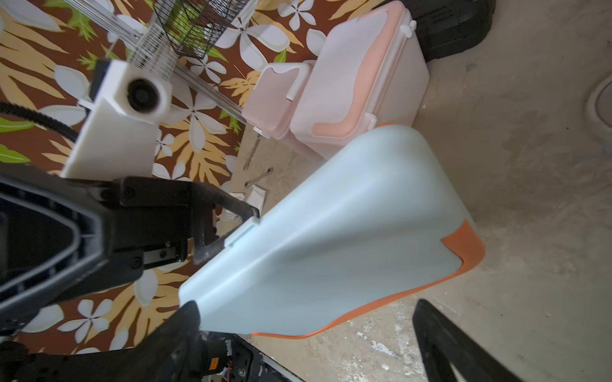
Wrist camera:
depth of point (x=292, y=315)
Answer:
18.5 centimetres
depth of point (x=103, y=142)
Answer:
14.6 centimetres
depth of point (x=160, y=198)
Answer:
16.7 centimetres
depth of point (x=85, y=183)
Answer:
14.1 centimetres
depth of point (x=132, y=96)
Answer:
15.0 centimetres
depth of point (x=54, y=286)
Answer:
8.3 centimetres
